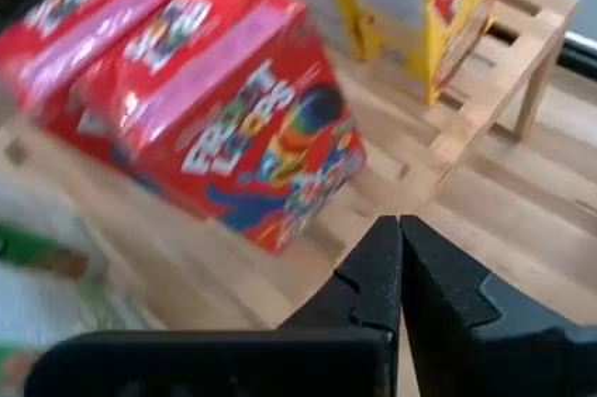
**Question:** How much jaw opening does the pink-red box at (238, 127) require? A rough figure will do. Say it as you would aloud.
**Answer:** seventy-four millimetres

**Question:** How far into the scene is the pink-red box at (238, 127), counting from the camera? A rough figure will do. Say it as you would aloud.
**Answer:** one hundred fifty-eight millimetres

